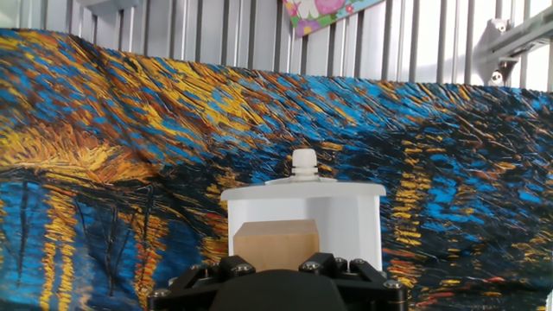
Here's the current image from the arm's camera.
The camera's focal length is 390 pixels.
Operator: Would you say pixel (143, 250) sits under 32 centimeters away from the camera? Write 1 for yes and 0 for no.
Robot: 0
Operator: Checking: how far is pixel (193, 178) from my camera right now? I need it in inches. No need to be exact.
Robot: 23 inches
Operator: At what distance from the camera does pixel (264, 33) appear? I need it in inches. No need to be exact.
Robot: 23 inches
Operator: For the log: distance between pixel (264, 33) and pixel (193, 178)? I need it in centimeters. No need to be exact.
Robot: 24 centimeters
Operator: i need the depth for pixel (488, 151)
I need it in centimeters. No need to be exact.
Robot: 58 centimeters
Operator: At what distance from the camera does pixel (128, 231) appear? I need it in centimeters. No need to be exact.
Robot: 59 centimeters
